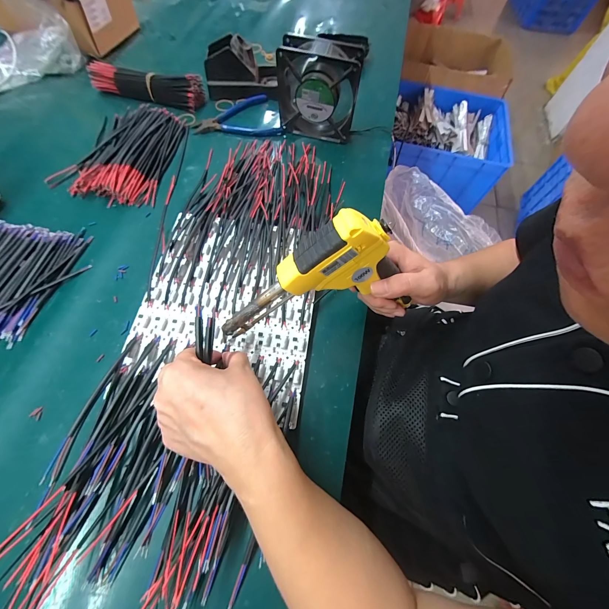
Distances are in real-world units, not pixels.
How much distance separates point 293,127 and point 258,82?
0.134 meters

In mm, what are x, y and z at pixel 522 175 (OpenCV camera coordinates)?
(1563, -923, 1943)

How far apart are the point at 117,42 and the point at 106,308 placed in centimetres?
64.2

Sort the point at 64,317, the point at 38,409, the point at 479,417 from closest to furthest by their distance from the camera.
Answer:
the point at 479,417 < the point at 38,409 < the point at 64,317

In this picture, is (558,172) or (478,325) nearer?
(478,325)

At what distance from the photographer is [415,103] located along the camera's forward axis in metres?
1.450

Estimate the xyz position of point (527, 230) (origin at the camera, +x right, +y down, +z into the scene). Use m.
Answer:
(0.264, -0.088, 0.322)

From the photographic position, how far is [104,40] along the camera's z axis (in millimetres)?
558

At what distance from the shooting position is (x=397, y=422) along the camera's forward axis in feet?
0.985

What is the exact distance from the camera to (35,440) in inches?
10.32

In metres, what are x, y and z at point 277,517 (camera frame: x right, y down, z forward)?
(-0.017, 0.137, 0.175)

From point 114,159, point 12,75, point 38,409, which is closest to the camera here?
point 38,409

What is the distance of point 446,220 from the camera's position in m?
0.708

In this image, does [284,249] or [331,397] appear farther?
[284,249]

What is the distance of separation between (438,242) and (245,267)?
61.5 cm

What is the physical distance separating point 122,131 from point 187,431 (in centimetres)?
50.7

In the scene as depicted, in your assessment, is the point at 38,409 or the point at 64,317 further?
the point at 64,317

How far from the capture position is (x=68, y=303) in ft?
1.056

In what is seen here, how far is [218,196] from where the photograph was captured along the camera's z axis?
0.376 metres

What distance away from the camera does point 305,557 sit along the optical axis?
6.78 inches

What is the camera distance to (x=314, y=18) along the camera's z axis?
2.201 feet

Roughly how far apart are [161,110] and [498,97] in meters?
1.692

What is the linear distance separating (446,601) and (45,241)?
0.556 metres
